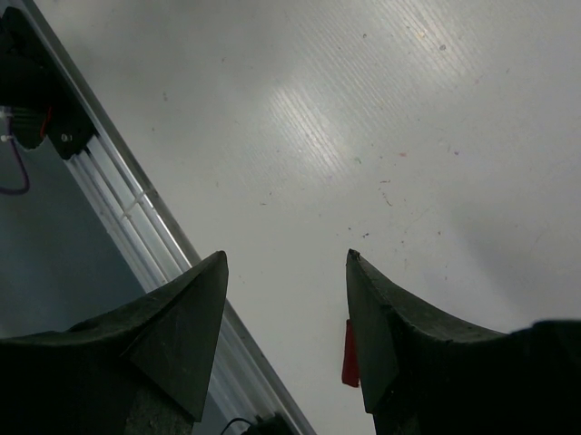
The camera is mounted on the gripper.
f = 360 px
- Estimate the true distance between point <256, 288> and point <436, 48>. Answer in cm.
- About 28.4 cm.
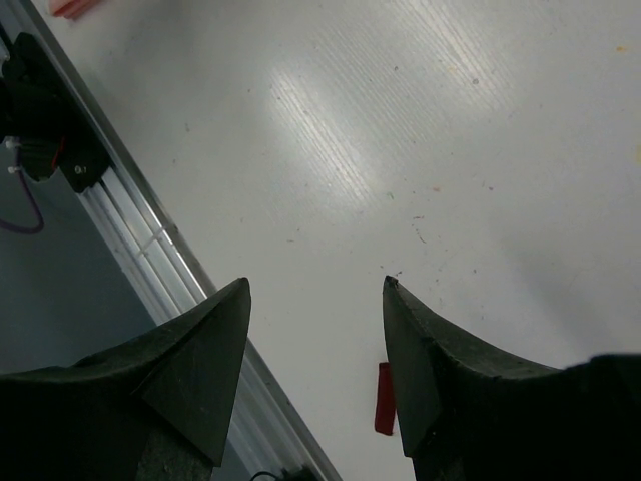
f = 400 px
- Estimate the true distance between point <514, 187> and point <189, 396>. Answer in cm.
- About 28.4 cm.
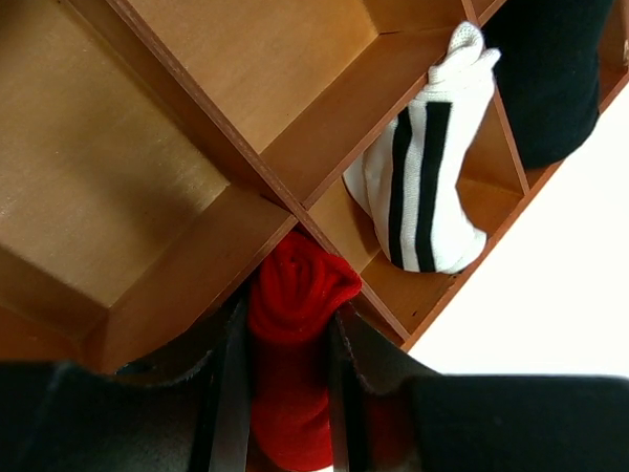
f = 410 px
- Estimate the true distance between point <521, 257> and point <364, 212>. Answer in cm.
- About 16.4 cm.
